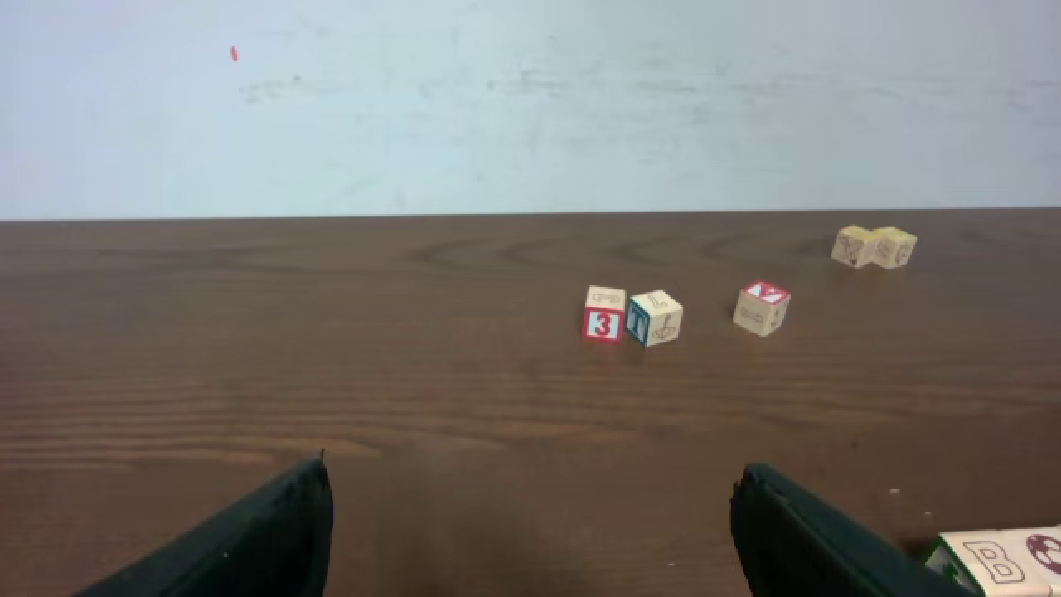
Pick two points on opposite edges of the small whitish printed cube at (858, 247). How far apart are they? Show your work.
Actual size ~ 3.6 cm
Edge pixels: (836, 240), (873, 252)
Apparent size = sqrt((873 - 836)**2 + (252 - 240)**2) = 39 px
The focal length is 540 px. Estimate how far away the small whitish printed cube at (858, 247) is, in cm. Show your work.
Distance = focal length * actual size / apparent size = 540 * 3.6 / 39 = 49.8 cm
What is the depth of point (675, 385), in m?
0.37
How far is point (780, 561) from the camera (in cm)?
7.9
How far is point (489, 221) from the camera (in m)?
0.59
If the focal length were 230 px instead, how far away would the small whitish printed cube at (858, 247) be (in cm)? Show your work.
Distance = focal length * actual size / apparent size = 230 * 3.6 / 39 = 21.2 cm
